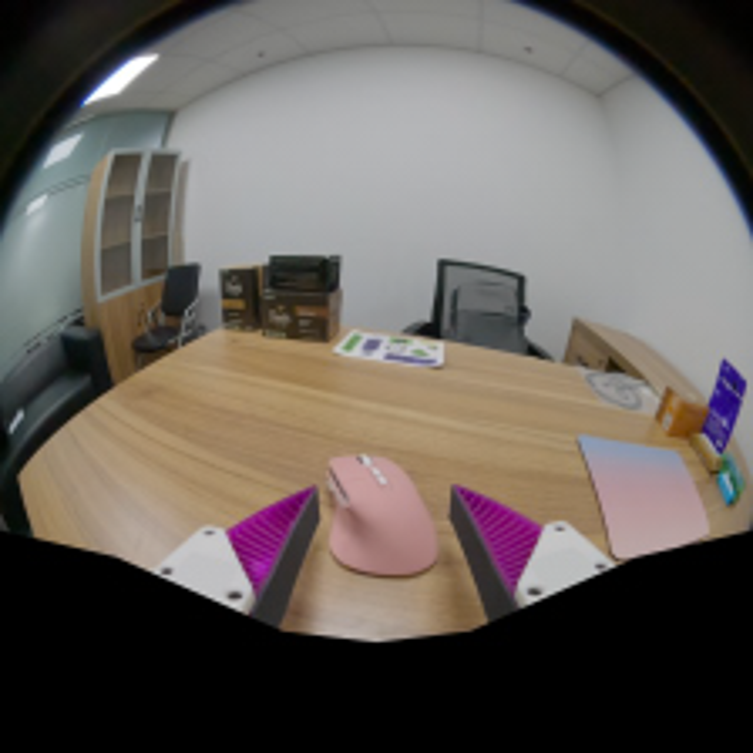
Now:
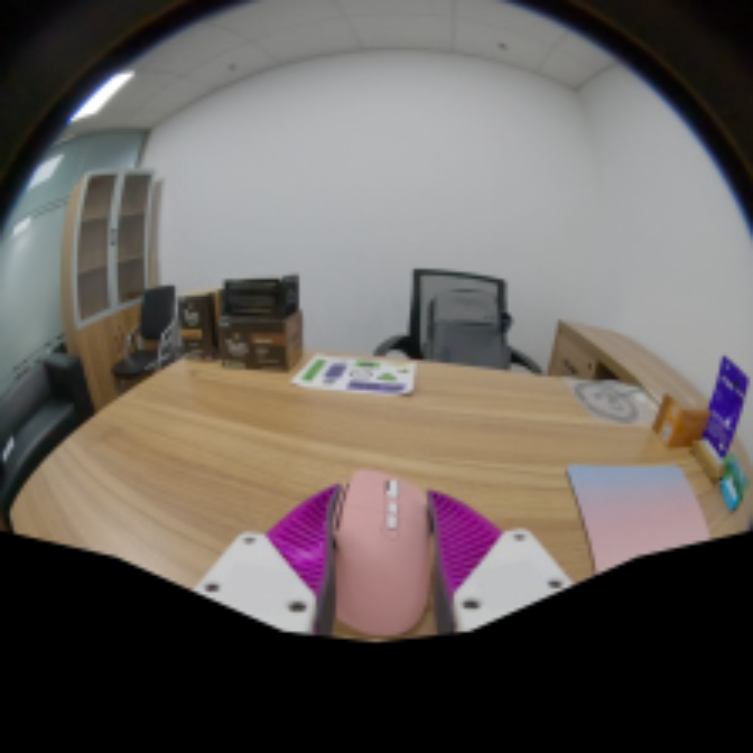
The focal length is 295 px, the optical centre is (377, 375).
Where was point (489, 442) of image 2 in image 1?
[510, 410]
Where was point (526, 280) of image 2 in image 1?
[545, 277]
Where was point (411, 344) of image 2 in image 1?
[433, 331]
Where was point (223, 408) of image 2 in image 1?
[269, 370]
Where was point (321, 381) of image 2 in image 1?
[359, 352]
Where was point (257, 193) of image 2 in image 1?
[286, 177]
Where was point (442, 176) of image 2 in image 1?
[468, 172]
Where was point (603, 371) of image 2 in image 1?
[612, 366]
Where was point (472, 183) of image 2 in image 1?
[497, 180]
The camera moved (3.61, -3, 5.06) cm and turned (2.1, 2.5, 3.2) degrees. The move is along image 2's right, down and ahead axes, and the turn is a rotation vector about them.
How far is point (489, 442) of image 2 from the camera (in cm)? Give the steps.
Match in image 1: (510, 410)
Lens distortion: too large to triangulate
Estimated depth ≈ 34.8 cm
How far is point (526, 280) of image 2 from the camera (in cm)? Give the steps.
Match in image 1: (545, 277)
Lens distortion: too large to triangulate
Estimated depth ≈ 146.7 cm
